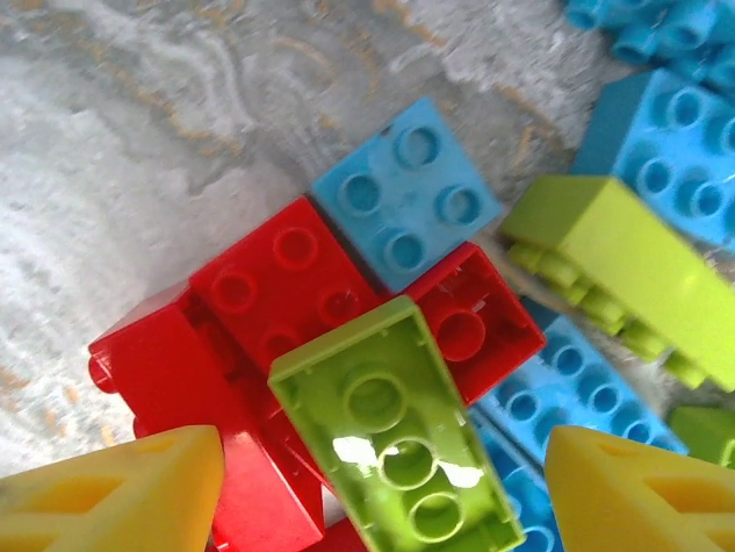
Measured in 3D, the distance from pixel (451,208) to pixel (177,77) is 7.1 cm.
Measured in 3D, the distance from pixel (201,443) to pixel (193,350) is 2.0 cm.
Measured in 3D, the distance from pixel (401,276) to pixel (684,224) is 7.4 cm.
Pixel (177,77) is at a depth of 10.7 cm.
